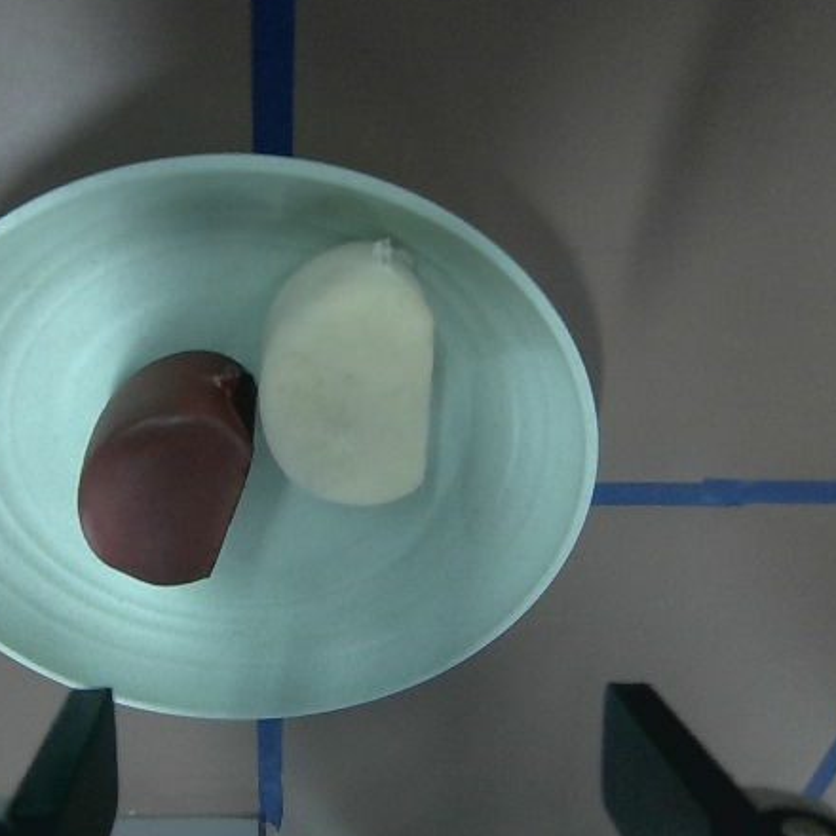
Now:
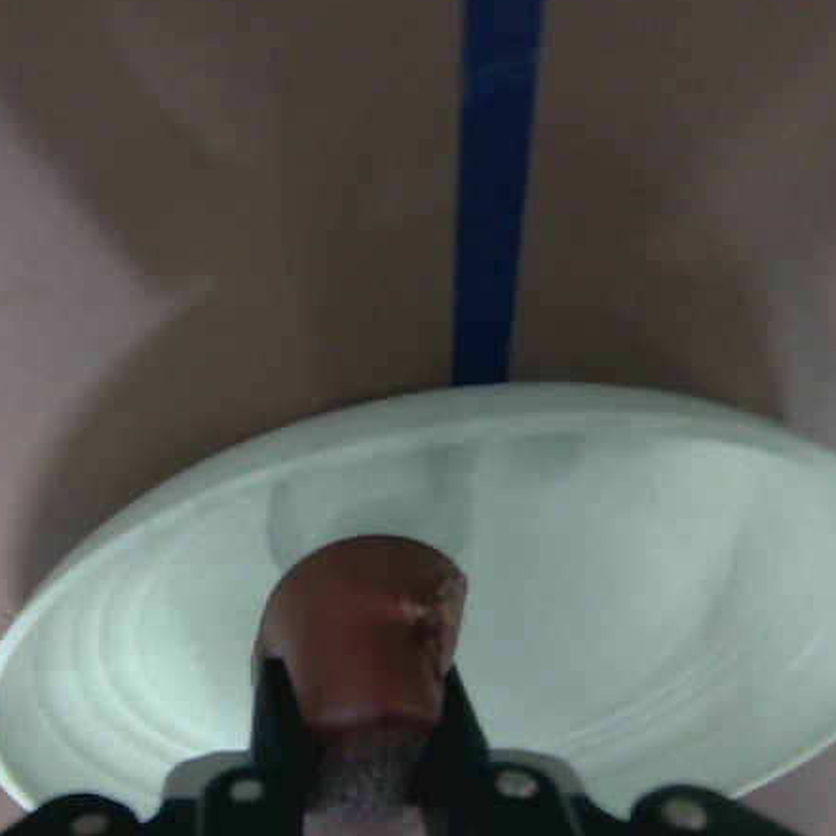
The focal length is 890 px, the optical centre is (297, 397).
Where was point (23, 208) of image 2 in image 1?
[7, 6]
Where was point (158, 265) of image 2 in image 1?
[82, 66]
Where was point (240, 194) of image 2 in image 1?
[136, 21]
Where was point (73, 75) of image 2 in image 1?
out of view
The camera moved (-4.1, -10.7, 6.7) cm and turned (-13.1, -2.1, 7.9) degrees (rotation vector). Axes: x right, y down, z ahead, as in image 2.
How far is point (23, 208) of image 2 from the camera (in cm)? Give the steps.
In image 1: (7, 6)
Lens distortion: small
With the camera's turn undone = (7, 6) rotated by (13.1, 2.1, -7.9) degrees = (-66, -211)
Disparity in y = -211 − 208 = -419 px
Pixels from centre = -211 − 397 = -608 px
Depth = (focal length × move down − pixels from centre × move ahead) ÷ disparity = (890 × (-10.7) − (-608) × 6.7) ÷ (-419) = (-9523 − (-4073.6)) ÷ (-419) = -5449.4 ÷ (-419) = 13.0 cm
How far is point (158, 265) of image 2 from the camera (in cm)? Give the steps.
In image 1: (82, 66)
Lens distortion: small
With the camera's turn undone = (82, 66) rotated by (13.1, 2.1, -7.9) degrees = (30, -150)
Disparity in y = -150 − 265 = -415 px
Pixels from centre = -150 − 397 = -547 px
Depth = (focal length × move down − pixels from centre × move ahead) ÷ disparity = (890 × (-10.7) − (-547) × 6.7) ÷ (-415) = (-9523 − (-3664.9)) ÷ (-415) = -5858.1 ÷ (-415) = 14.1 cm
